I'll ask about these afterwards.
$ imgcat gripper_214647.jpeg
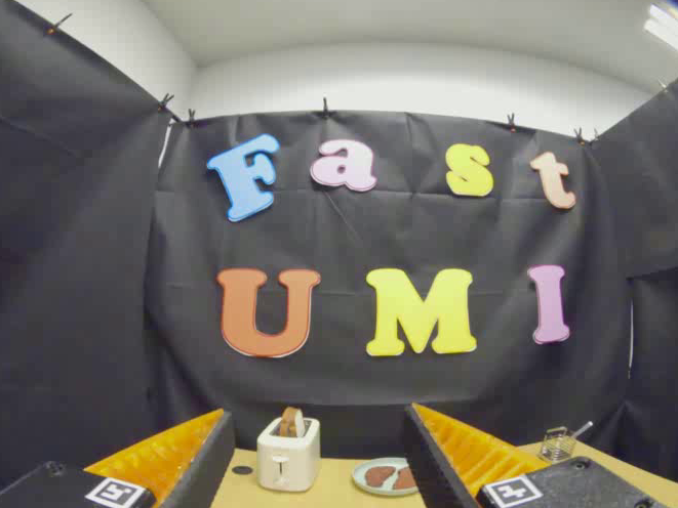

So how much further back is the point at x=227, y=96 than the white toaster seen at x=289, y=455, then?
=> The distance from the camera to the point at x=227, y=96 exceeds that to the white toaster seen at x=289, y=455 by 123 cm.
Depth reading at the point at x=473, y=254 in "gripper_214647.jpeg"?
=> The camera is separated from the point at x=473, y=254 in "gripper_214647.jpeg" by 109 cm.
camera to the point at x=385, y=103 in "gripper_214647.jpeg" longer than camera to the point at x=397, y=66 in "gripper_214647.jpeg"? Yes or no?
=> no
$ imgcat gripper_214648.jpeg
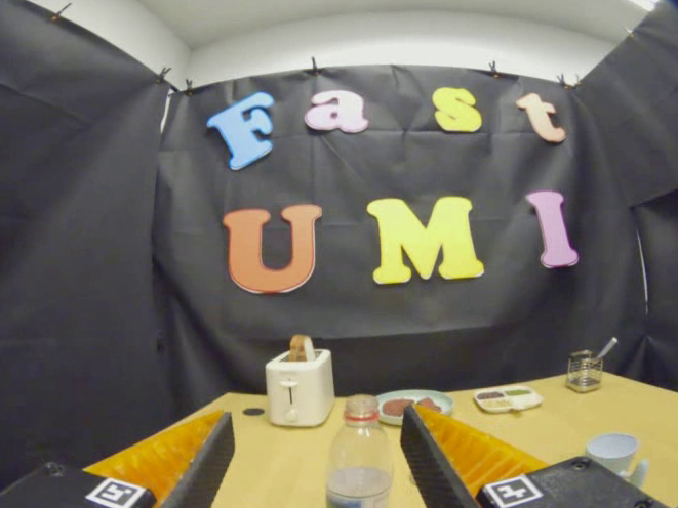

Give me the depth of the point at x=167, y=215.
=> The point at x=167, y=215 is at a depth of 107 cm.
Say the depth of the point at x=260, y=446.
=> Seen from the camera, the point at x=260, y=446 lies at a depth of 52 cm.
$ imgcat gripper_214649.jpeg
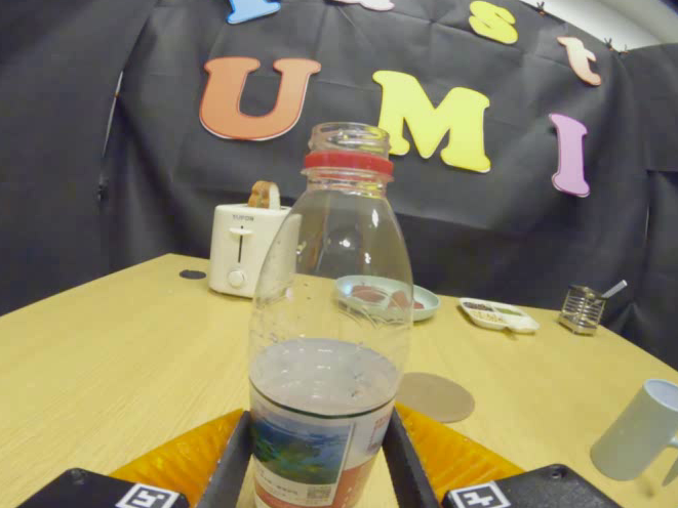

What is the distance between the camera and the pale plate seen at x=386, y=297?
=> The camera depth at the pale plate seen at x=386, y=297 is 11 cm.
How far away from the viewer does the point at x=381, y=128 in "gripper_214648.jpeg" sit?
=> The point at x=381, y=128 in "gripper_214648.jpeg" sits 116 cm from the camera.
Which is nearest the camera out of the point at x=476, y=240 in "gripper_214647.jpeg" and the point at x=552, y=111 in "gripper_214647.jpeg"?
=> Measured from the camera, the closer of the point at x=476, y=240 in "gripper_214647.jpeg" and the point at x=552, y=111 in "gripper_214647.jpeg" is the point at x=476, y=240 in "gripper_214647.jpeg".
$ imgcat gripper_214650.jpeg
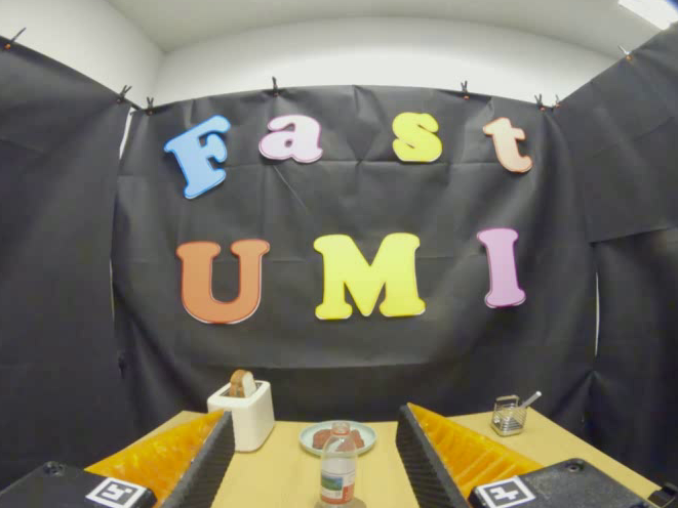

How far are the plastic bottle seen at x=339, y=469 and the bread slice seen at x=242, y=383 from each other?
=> Straight-line distance, the plastic bottle seen at x=339, y=469 to the bread slice seen at x=242, y=383: 41 cm.
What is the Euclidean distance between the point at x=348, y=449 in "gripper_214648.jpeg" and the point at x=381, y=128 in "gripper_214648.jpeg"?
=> The real-world distance between the point at x=348, y=449 in "gripper_214648.jpeg" and the point at x=381, y=128 in "gripper_214648.jpeg" is approximately 118 cm.
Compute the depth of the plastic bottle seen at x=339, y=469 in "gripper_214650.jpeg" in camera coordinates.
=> The plastic bottle seen at x=339, y=469 in "gripper_214650.jpeg" lies at roughly 44 cm from the camera.
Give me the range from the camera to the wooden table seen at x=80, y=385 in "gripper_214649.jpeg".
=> Along the camera's viewing axis, the wooden table seen at x=80, y=385 in "gripper_214649.jpeg" is 23 cm out.
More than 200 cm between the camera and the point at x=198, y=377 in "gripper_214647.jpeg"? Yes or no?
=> no
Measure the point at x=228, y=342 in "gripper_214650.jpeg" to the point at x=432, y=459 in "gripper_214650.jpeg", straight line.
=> The distance separating the point at x=228, y=342 in "gripper_214650.jpeg" and the point at x=432, y=459 in "gripper_214650.jpeg" is roughly 102 cm.
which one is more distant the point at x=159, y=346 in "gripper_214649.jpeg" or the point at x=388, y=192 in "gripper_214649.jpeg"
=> Comparing how far the point at x=159, y=346 in "gripper_214649.jpeg" and the point at x=388, y=192 in "gripper_214649.jpeg" are from the camera, the farther is the point at x=388, y=192 in "gripper_214649.jpeg".
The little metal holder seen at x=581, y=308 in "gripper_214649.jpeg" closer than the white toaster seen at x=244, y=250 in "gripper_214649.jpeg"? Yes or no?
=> no
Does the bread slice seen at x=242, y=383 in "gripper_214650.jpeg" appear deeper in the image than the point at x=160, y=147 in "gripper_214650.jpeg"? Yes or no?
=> no
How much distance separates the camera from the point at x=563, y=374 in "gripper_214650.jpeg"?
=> The z-distance from the camera to the point at x=563, y=374 in "gripper_214650.jpeg" is 101 cm.
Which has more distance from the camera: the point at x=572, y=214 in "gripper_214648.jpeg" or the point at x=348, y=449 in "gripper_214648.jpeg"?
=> Out of the point at x=348, y=449 in "gripper_214648.jpeg" and the point at x=572, y=214 in "gripper_214648.jpeg", the one further from the camera is the point at x=572, y=214 in "gripper_214648.jpeg".
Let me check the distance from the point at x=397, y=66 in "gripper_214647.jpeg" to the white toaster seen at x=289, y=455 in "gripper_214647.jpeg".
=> distance from the point at x=397, y=66 in "gripper_214647.jpeg" to the white toaster seen at x=289, y=455 in "gripper_214647.jpeg" is roughly 227 cm
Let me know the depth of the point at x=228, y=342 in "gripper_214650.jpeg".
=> The distance from the camera to the point at x=228, y=342 in "gripper_214650.jpeg" is 101 cm.
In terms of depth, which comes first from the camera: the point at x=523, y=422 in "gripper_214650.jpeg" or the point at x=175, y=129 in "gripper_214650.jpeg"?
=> Of the point at x=523, y=422 in "gripper_214650.jpeg" and the point at x=175, y=129 in "gripper_214650.jpeg", the camera is closer to the point at x=523, y=422 in "gripper_214650.jpeg".
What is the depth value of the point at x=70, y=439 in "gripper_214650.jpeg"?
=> The range from the camera to the point at x=70, y=439 in "gripper_214650.jpeg" is 64 cm.
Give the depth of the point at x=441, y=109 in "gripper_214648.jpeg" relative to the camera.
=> From the lens, the point at x=441, y=109 in "gripper_214648.jpeg" is about 118 cm away.
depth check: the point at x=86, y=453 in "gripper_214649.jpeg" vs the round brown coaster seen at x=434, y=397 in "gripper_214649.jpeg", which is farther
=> Of the point at x=86, y=453 in "gripper_214649.jpeg" and the round brown coaster seen at x=434, y=397 in "gripper_214649.jpeg", the more distant from the viewpoint is the round brown coaster seen at x=434, y=397 in "gripper_214649.jpeg".
